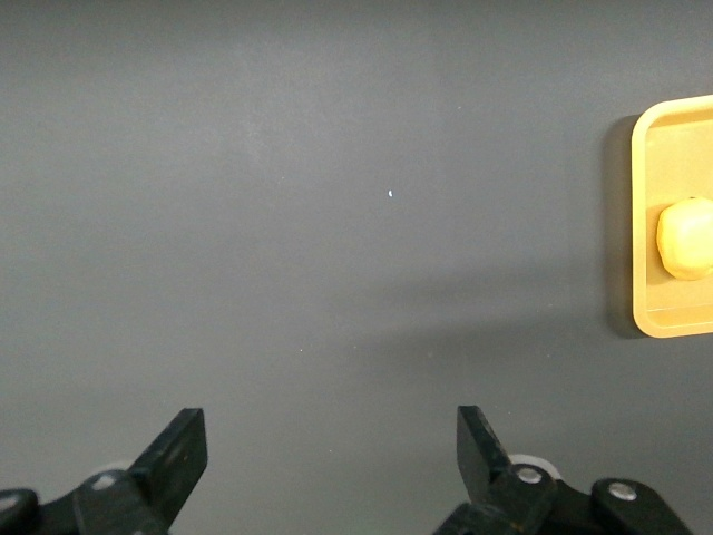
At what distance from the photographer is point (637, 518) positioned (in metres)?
0.09

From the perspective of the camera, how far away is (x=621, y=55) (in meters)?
0.46

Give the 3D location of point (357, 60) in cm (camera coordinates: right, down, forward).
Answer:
(-0.3, -23.1, 47.0)

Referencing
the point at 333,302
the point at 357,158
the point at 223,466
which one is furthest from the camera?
the point at 223,466

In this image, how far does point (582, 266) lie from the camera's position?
0.51m

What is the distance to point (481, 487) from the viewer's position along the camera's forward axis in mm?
119

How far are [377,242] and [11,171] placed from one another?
433mm

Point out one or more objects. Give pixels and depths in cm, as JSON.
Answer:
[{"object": "potato", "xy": [685, 237], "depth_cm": 45.8}]

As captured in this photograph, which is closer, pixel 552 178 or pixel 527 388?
pixel 552 178

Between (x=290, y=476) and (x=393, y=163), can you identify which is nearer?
(x=393, y=163)

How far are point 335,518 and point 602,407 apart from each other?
0.38 metres

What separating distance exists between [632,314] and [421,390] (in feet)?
0.89

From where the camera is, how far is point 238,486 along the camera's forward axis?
573mm

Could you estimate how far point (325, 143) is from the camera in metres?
0.49

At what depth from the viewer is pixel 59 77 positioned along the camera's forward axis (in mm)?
478

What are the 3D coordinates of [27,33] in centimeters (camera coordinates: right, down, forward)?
(-36.3, -26.0, 47.0)

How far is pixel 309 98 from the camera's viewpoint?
1.569ft

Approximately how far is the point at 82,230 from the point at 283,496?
42.3 cm
